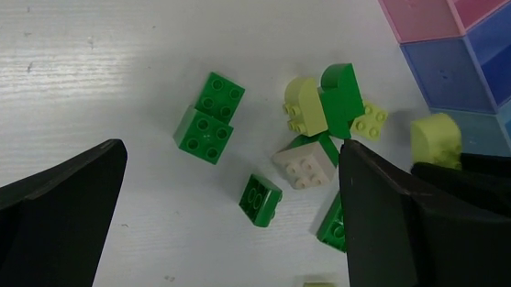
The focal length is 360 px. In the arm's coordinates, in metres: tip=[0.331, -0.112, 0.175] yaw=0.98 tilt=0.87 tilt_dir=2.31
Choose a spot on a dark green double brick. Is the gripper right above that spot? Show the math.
Dark green double brick: pixel (261, 197)
Spot straight below the gripper: (177, 122)
Offset right in the picture ≈ 0.065 m
Offset up in the picture ≈ -0.061 m
Picture right, in the arm's axes = (cos(yaw), sin(yaw)) = (cos(0.98), sin(0.98)) = (0.557, 0.830)
Picture up, in the arm's axes = (-sin(yaw), cos(yaw)) = (-0.830, 0.557)
Move = offset right × picture right + offset up × picture up = 0.065 × (0.557, 0.830) + (-0.061) × (-0.830, 0.557) = (0.087, 0.020) m
Goal = tip + move = (0.331, -0.112) + (0.087, 0.020) = (0.418, -0.092) m
Length of the move = √(0.087² + 0.020²) = 0.089 m
Lined up (within 0.02 m)? 0.089 ≥ 0.02, so no
